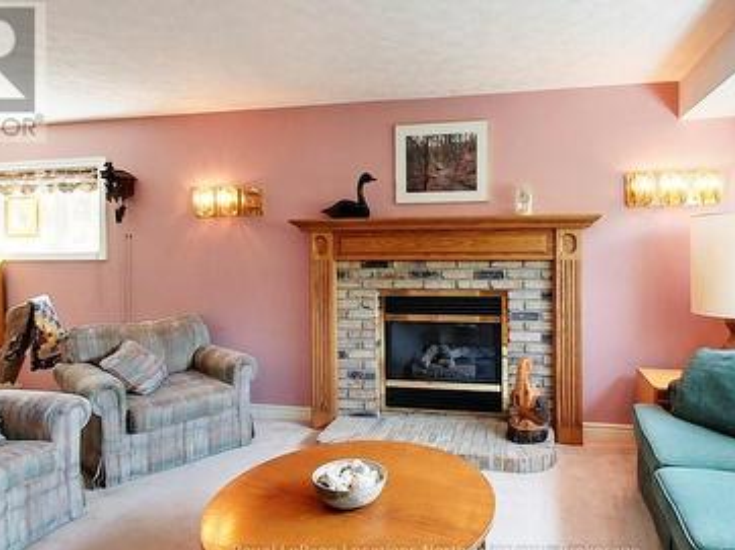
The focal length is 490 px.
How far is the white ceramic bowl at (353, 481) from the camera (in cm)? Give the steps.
Opposite edges: (311, 480), (386, 480)
Actual span ≈ 24.7 cm
Span in pixels = 386 - 311 = 75 px
Depth = focal length × actual span / span in pixels = 490 × 24.7 / 75 = 161.4 cm
